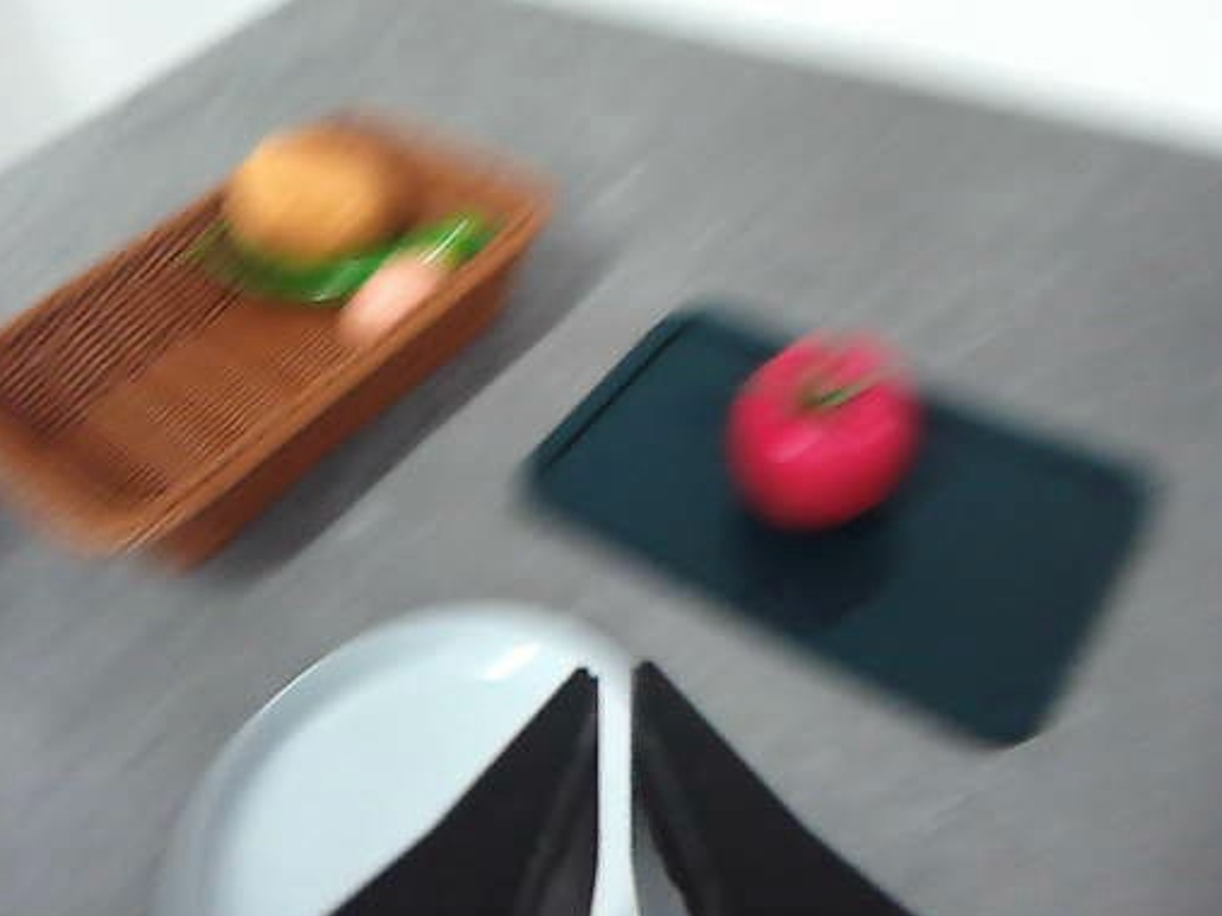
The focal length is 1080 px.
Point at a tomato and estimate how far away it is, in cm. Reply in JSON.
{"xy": [825, 432], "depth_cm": 45.9}
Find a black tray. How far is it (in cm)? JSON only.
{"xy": [1025, 591], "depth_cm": 46.7}
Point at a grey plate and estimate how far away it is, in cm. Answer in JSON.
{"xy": [353, 791], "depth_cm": 43.7}
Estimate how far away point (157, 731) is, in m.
0.471
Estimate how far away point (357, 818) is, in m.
0.429
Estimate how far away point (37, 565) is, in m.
0.543
